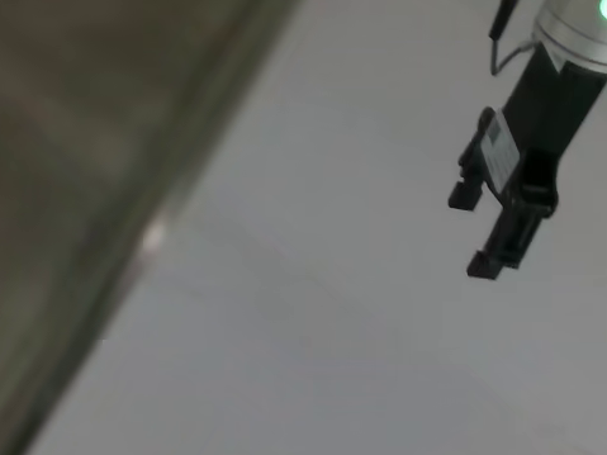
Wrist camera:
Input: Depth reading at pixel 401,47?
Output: 52.2 centimeters
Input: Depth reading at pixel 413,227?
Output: 48.4 centimeters
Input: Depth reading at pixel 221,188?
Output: 48.1 centimeters
